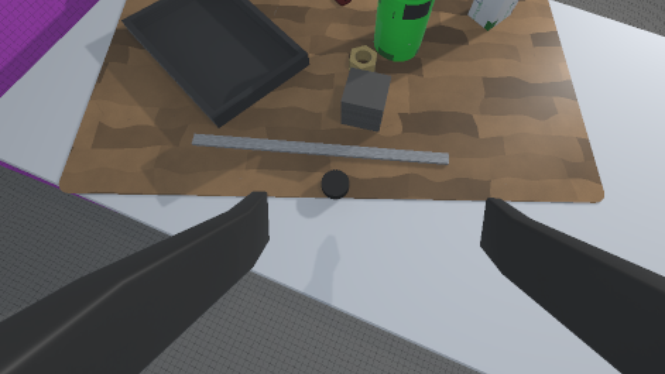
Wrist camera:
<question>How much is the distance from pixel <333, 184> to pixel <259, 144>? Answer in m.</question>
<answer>0.098</answer>
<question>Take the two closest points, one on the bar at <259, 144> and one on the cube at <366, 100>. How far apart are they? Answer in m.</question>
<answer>0.022</answer>
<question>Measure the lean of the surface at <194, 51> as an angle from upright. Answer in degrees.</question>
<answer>90</answer>
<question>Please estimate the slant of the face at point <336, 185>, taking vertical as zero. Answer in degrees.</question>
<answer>89</answer>
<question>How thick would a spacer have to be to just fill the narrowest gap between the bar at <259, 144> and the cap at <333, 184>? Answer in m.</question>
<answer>0.021</answer>
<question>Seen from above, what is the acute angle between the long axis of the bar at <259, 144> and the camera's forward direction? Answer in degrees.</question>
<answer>80</answer>
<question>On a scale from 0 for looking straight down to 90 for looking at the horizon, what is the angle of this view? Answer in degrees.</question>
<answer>19</answer>
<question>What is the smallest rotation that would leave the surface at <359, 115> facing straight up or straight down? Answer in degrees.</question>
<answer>90</answer>
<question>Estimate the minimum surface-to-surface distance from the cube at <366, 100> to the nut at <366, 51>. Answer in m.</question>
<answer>0.025</answer>
